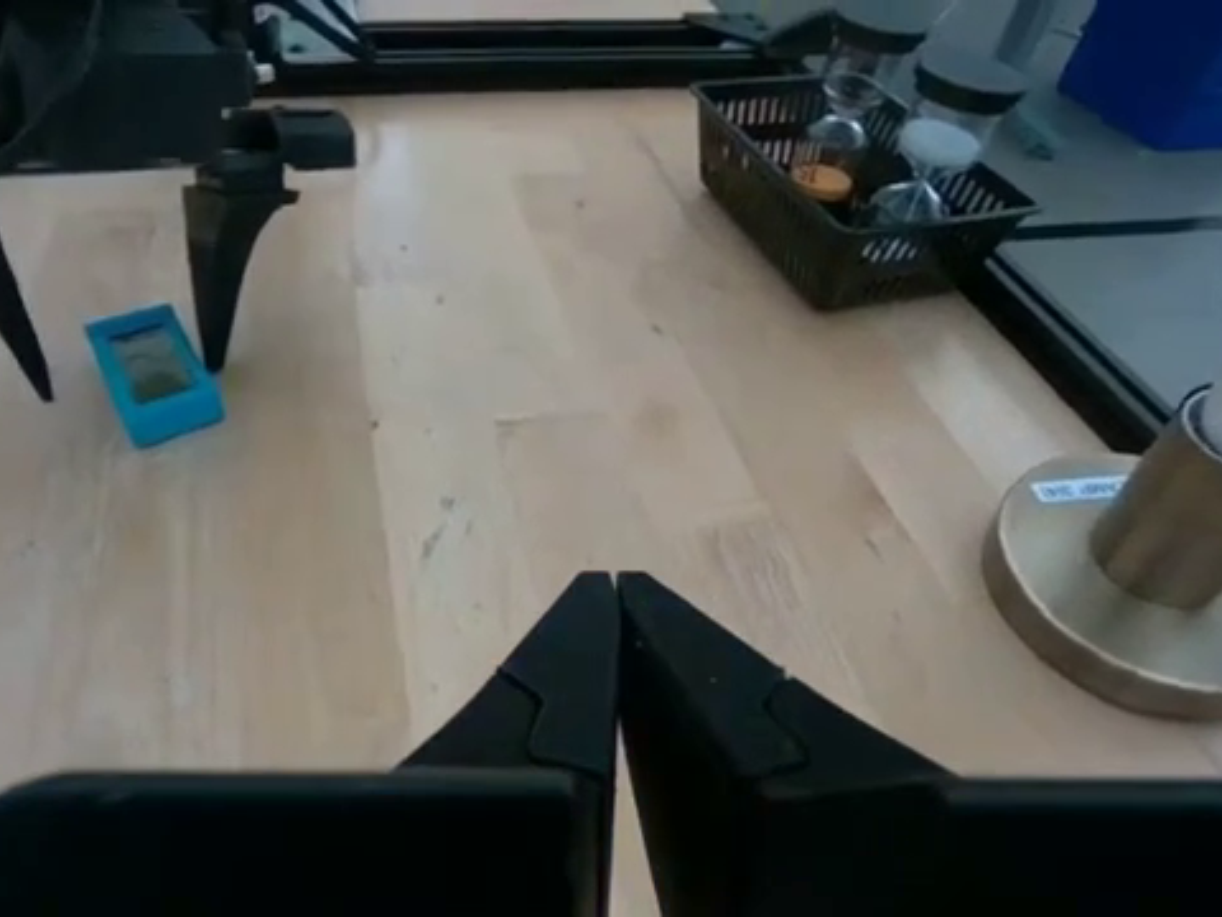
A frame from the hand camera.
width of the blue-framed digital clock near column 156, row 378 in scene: 3 centimetres.
